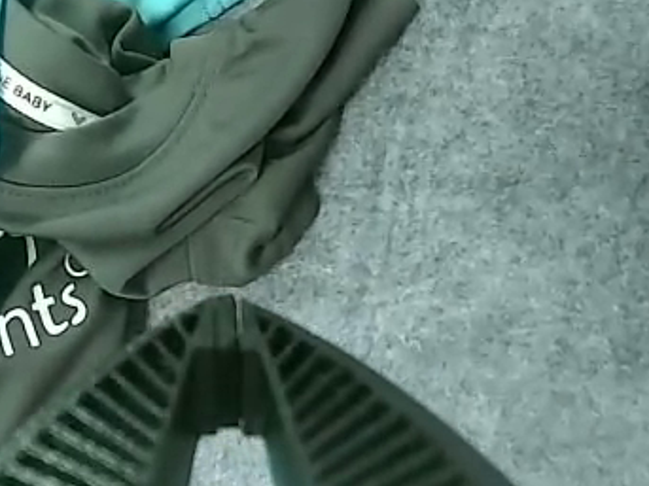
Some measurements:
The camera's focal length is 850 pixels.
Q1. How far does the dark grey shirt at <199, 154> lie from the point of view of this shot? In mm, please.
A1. 268 mm

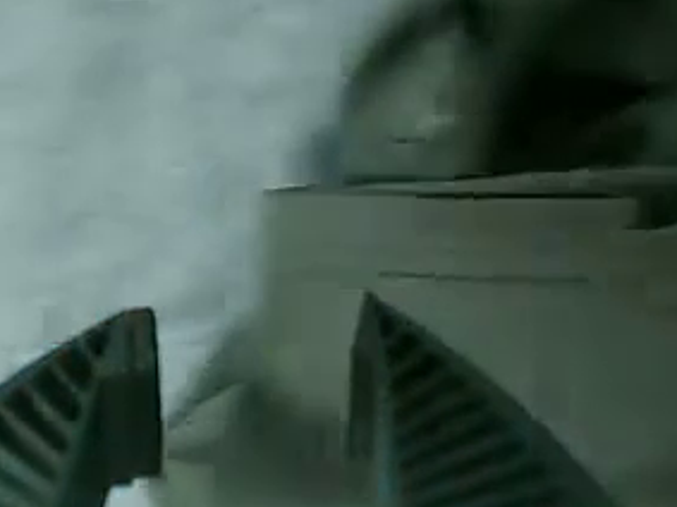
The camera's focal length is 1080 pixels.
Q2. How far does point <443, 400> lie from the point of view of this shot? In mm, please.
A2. 118 mm

